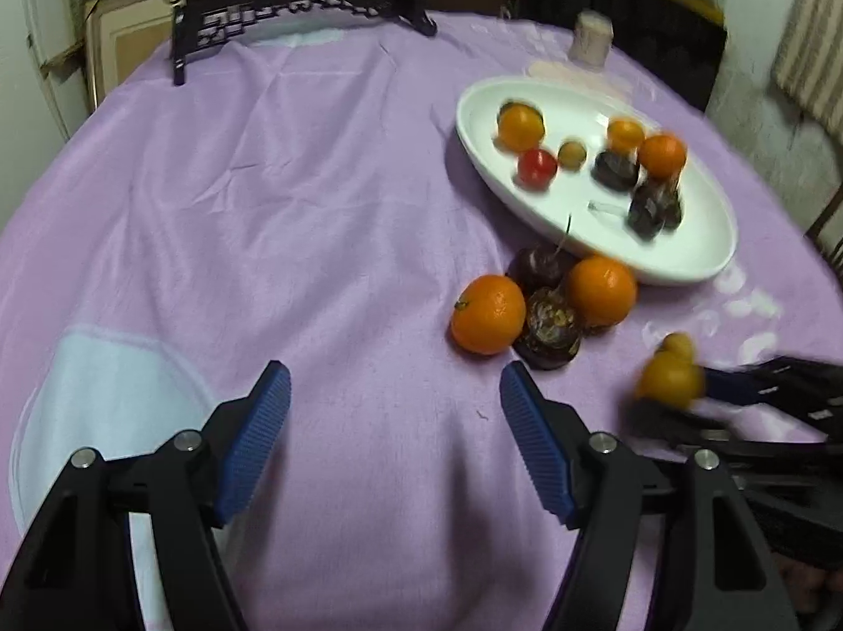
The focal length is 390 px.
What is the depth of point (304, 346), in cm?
17.3
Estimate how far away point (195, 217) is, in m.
0.225
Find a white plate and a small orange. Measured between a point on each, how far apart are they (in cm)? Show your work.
White plate: pixel (690, 254), depth ≈ 22.9 cm
Small orange: pixel (488, 313), depth ≈ 16.3 cm
Offset across the image ≈ 18.8 cm
Depth offset = 22.9 - 16.3 = 6.6 cm
Straight-line distance = √(offset across the image² + depth offset²) = √(18.8² + 6.6²) = 19.9 cm
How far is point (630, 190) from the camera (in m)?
0.266
